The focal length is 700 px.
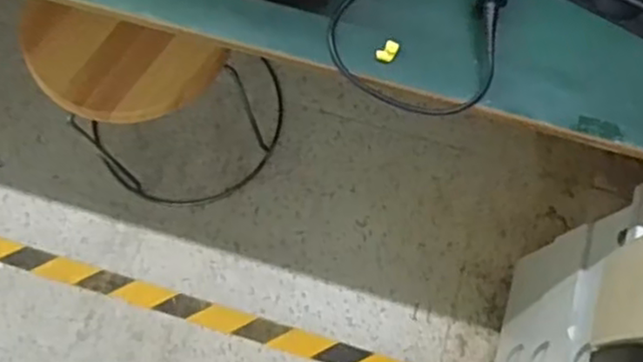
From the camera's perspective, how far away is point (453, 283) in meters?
1.311

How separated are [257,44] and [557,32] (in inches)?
10.86

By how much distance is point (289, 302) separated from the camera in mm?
1309

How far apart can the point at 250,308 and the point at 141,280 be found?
0.207 m

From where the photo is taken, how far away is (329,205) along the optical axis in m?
1.352

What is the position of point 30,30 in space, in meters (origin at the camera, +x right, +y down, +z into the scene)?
(-0.393, -0.204, 0.936)

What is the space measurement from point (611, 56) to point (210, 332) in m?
0.904

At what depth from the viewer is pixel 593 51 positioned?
2.044ft

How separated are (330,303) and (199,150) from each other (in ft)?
1.272

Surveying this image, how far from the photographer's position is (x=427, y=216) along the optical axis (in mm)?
1341

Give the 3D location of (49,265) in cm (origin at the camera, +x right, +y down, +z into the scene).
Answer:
(-50.0, 15.3, 131.2)

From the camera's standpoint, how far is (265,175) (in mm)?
1363

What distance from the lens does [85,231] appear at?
133.9 cm

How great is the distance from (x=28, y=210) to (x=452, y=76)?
997 mm

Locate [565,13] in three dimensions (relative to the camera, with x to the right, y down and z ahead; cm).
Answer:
(22.7, -15.5, 63.0)

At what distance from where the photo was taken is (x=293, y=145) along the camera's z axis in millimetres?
1377

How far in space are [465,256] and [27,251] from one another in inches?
32.05

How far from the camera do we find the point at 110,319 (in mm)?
1307
